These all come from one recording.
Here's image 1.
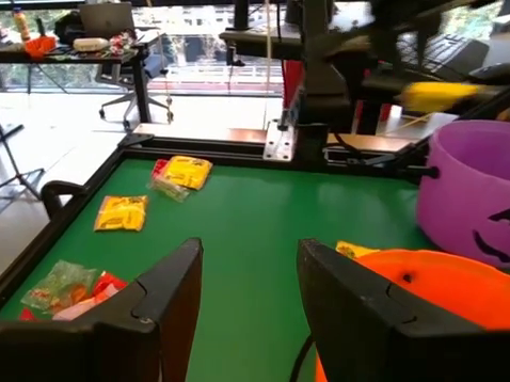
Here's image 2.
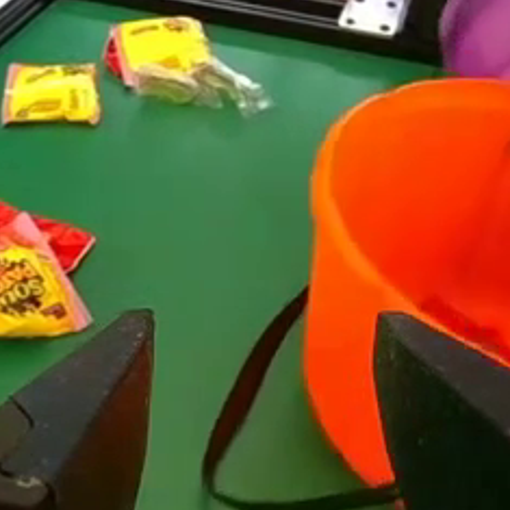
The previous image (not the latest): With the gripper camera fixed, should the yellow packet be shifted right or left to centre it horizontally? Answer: right
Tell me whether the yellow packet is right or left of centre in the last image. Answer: left
